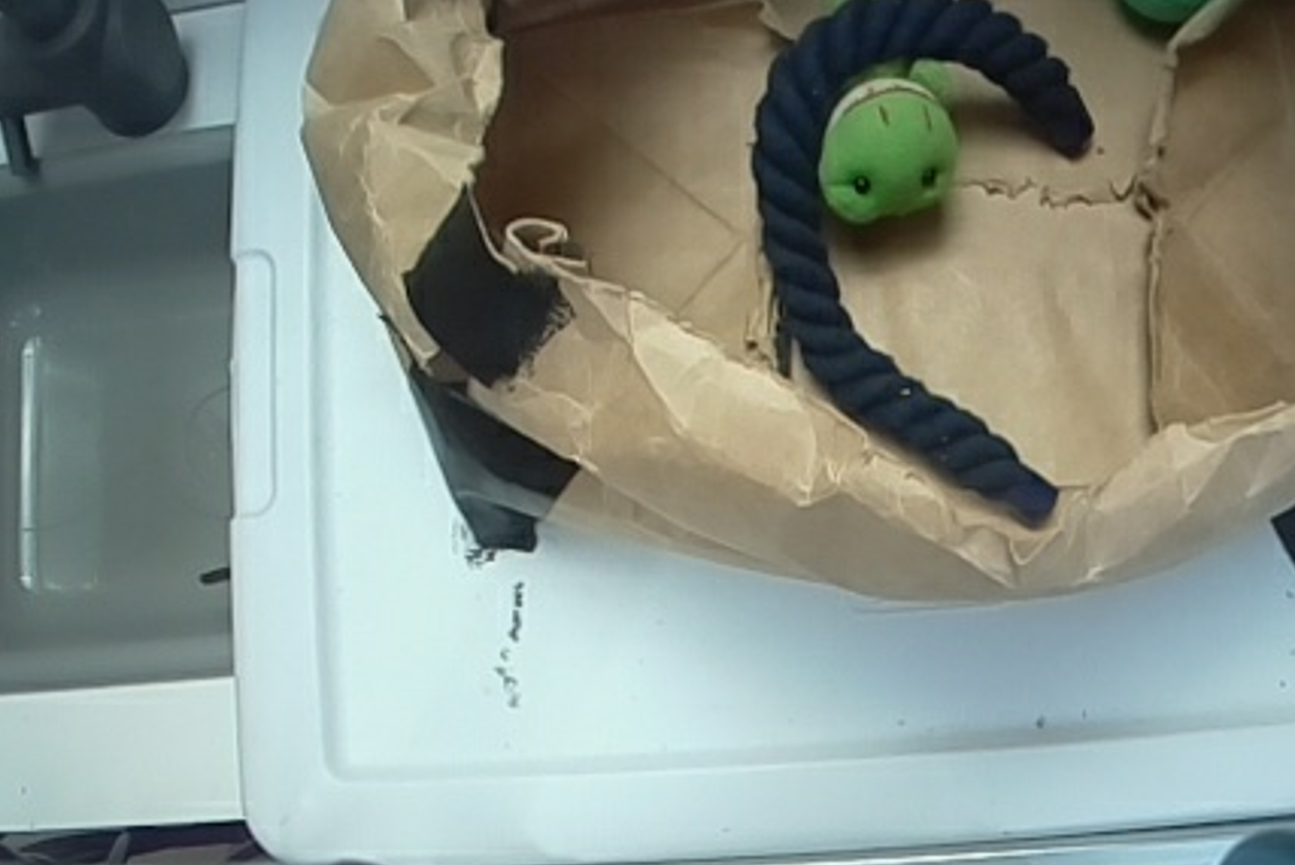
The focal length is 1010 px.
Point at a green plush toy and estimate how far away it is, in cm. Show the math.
Location: (890, 150)
Edge pixels: (867, 73), (902, 217)
Size in pixels = sqrt((902 - 867)^2 + (217 - 73)^2) = 148 px
Real size ≈ 3.8 cm
Distance = focal length * real size / size in pixels = 1010 * 3.8 / 148 = 25.9 cm
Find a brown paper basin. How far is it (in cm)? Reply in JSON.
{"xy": [598, 411], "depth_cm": 18.2}
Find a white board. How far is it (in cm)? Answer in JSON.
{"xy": [929, 711], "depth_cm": 28.6}
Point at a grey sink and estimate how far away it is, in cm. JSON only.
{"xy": [50, 438], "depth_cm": 37.8}
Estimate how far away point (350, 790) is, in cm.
29.2
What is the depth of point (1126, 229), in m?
0.290
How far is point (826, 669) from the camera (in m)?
0.288
